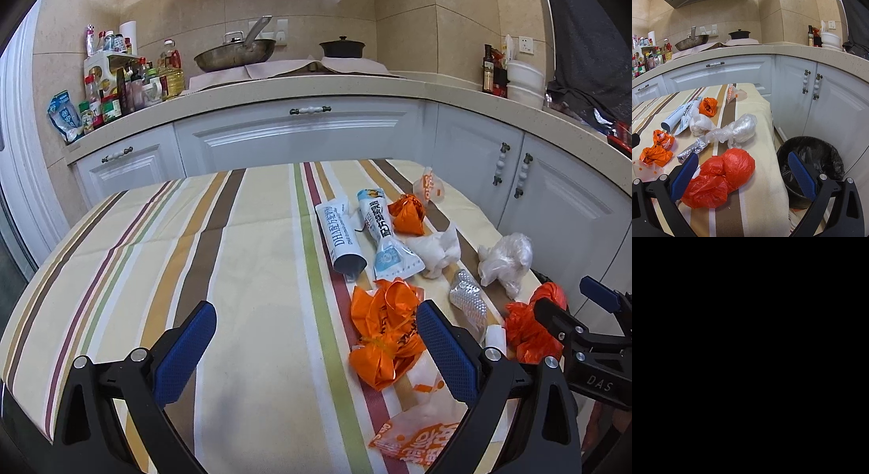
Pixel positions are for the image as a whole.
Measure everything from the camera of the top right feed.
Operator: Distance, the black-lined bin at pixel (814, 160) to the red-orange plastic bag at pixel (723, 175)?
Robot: 44.3 cm
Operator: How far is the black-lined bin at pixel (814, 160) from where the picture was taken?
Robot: 40.1 cm
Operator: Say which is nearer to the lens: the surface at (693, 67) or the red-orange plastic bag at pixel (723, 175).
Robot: the red-orange plastic bag at pixel (723, 175)
